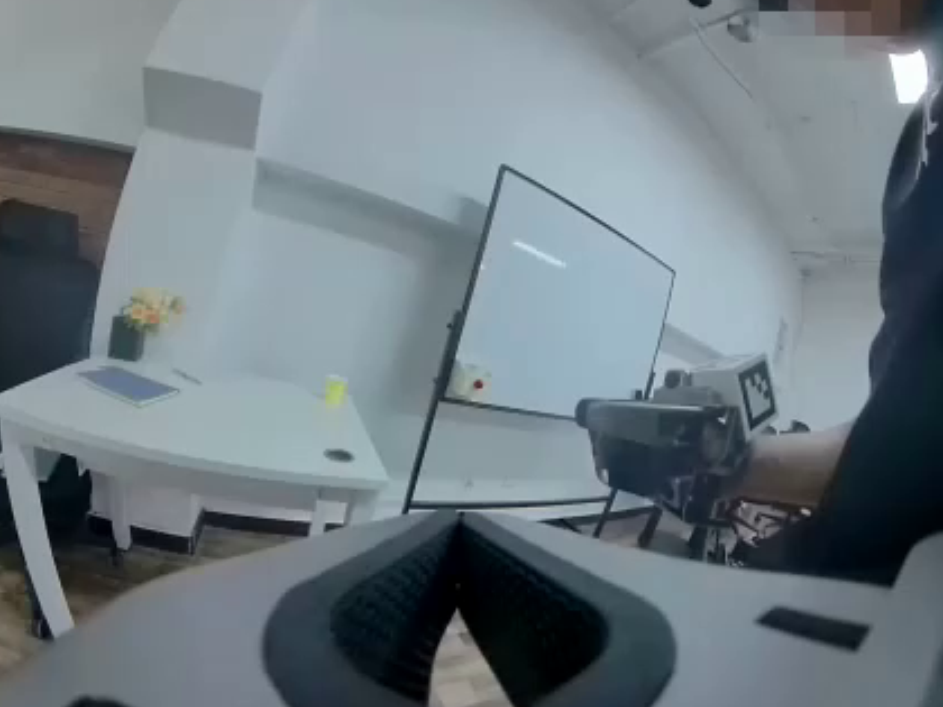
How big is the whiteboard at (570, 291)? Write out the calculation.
Physical span ~ 85.7 cm
Edges: (540, 412), (589, 216)
Span in the image = sqrt((589 - 540)**2 + (412 - 216)**2) = 202 px
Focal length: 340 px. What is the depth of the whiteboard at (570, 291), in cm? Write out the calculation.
Depth = focal length * physical span / span in the image = 340 * 85.7 / 202 = 144.2 cm
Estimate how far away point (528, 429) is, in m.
1.750
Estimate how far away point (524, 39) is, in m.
1.229
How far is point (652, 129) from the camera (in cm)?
163.4
